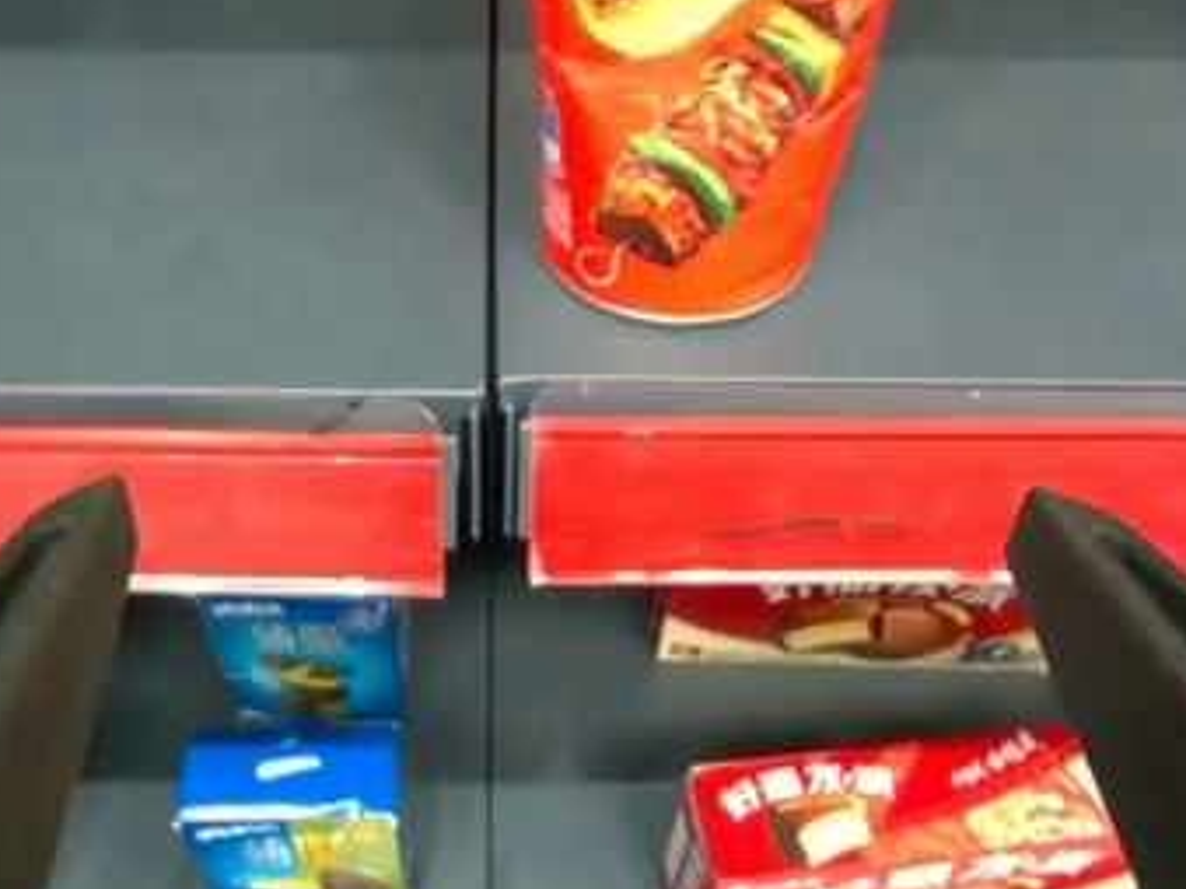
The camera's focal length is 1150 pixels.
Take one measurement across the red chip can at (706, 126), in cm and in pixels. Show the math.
True size ≈ 6.5 cm
Edges: (540, 126), (851, 126)
Apparent size = 851 − 540 = 311 px
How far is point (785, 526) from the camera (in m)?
0.267
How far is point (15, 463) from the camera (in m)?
0.260
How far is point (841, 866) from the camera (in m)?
0.502
